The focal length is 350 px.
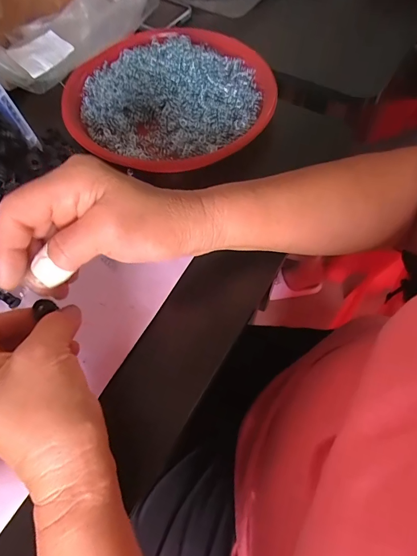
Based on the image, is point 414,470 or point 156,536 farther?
point 156,536

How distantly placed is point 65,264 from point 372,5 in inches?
31.10

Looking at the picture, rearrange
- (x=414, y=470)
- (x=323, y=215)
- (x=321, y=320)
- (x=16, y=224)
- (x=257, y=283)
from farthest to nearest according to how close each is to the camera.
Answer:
(x=321, y=320)
(x=257, y=283)
(x=323, y=215)
(x=16, y=224)
(x=414, y=470)

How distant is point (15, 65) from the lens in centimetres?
37.5

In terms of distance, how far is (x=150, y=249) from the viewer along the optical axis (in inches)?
8.66

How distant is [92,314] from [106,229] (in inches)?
4.79

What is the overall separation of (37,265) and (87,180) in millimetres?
62

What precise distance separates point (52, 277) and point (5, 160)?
0.193 meters

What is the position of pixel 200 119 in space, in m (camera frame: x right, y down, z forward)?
(-0.008, -0.170, 0.377)

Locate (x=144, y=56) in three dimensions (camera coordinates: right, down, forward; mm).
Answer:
(-73, -251, 400)

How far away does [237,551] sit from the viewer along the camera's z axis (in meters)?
0.315

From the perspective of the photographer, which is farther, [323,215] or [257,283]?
[257,283]

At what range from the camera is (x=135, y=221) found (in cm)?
20.7

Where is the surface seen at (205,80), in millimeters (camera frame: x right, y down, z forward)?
(-3, -217, 387)

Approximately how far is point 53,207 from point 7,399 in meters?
0.106

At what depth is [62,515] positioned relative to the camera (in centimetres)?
17.5

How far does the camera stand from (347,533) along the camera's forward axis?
169mm

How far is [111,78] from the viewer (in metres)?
0.400

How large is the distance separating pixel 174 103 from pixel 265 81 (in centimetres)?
11.4

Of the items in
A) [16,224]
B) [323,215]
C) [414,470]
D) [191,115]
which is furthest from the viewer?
[191,115]

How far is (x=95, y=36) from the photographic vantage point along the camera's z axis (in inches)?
16.85

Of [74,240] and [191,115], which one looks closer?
[74,240]

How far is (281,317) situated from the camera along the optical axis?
43.22 inches
